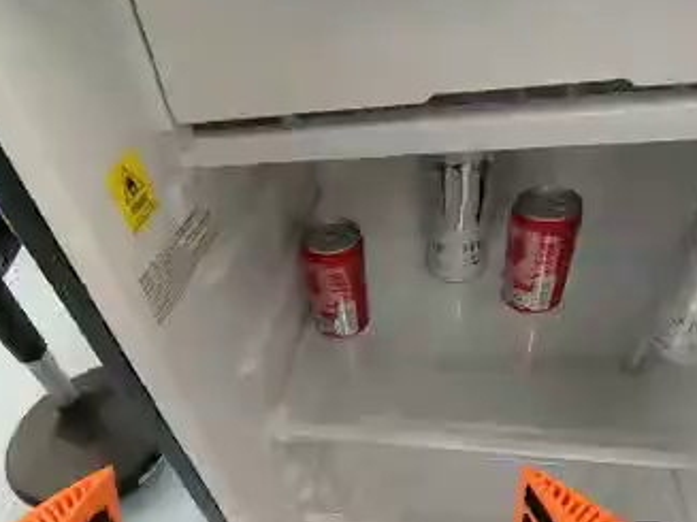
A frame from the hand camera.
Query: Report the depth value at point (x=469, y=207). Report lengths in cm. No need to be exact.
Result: 49 cm.
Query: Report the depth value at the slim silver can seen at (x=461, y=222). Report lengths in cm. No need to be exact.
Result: 50 cm.
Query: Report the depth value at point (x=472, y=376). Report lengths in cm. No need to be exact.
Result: 56 cm.
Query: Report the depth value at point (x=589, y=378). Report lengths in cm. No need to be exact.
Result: 53 cm.
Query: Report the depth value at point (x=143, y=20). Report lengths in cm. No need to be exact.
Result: 25 cm.
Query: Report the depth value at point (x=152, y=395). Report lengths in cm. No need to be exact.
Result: 28 cm.
